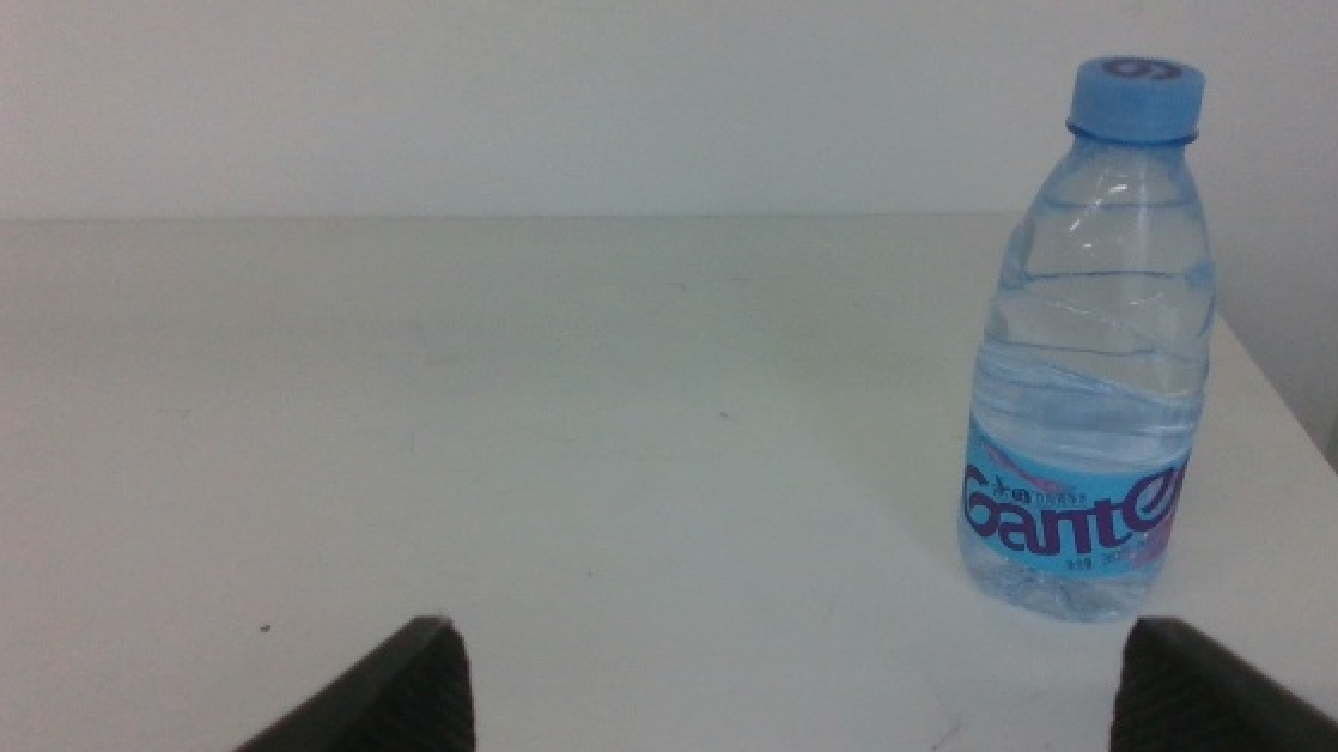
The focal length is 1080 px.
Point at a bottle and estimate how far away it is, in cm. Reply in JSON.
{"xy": [1092, 350], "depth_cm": 29.3}
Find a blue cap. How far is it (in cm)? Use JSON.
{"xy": [1135, 104], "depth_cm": 26.3}
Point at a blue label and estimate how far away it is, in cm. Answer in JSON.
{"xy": [1078, 523], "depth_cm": 31.5}
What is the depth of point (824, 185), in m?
0.64
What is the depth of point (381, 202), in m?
0.64
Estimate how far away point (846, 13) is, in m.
0.58
